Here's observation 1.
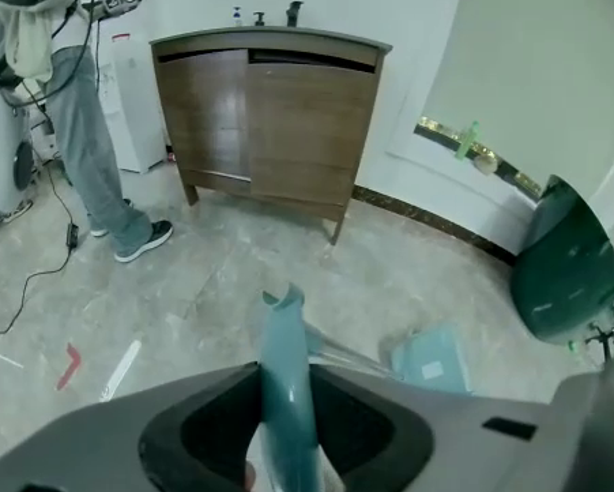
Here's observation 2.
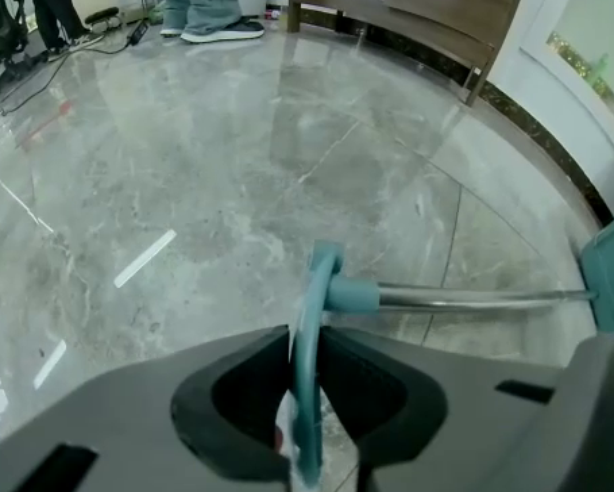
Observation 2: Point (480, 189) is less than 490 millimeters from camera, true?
Yes.
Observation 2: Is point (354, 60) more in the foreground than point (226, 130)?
No.
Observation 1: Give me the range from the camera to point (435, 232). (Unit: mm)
1276 millimeters.
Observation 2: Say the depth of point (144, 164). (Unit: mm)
178 millimeters.
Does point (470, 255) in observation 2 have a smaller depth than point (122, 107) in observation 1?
Yes.
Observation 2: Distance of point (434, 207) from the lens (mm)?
219 millimeters.
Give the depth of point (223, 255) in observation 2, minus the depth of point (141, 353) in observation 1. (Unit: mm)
-324 millimeters.
